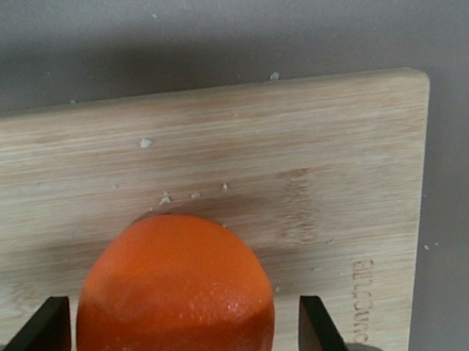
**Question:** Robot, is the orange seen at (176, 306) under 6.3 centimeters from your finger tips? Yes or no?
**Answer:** Yes

